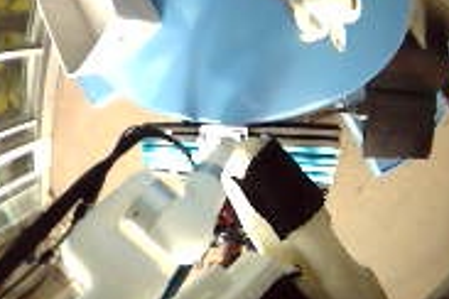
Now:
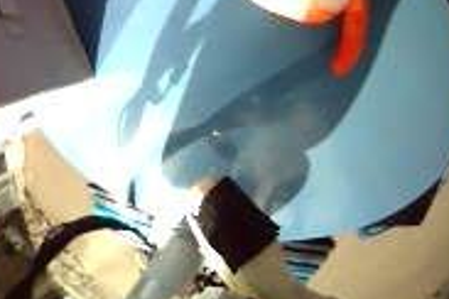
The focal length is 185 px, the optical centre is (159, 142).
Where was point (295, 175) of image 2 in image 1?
[287, 55]
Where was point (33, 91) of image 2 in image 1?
[134, 18]
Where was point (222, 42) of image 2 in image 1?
out of view
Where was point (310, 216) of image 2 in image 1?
[306, 85]
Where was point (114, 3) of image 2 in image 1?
out of view
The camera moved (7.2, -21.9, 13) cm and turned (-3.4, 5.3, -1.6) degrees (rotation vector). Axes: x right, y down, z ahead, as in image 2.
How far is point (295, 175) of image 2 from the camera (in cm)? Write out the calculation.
Same point in image 1: (287, 55)
Lens distortion: too large to triangulate
Estimated depth ~ 18.0 cm
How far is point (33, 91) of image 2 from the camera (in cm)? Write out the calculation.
Same point in image 1: (134, 18)
Lens distortion: too large to triangulate
Estimated depth ~ 18.7 cm
